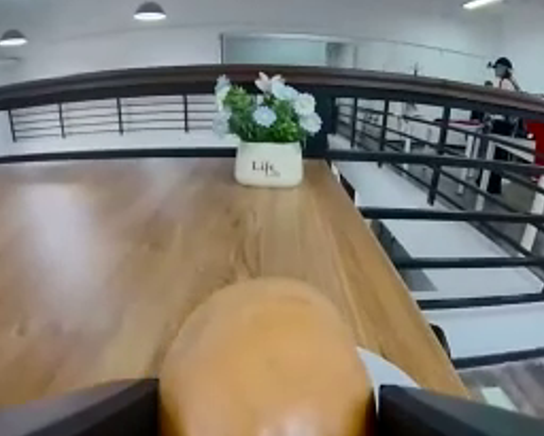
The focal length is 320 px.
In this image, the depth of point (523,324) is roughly 119.9 cm.
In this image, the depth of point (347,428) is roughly 7.2 cm.
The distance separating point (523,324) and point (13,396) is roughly 172.2 cm.
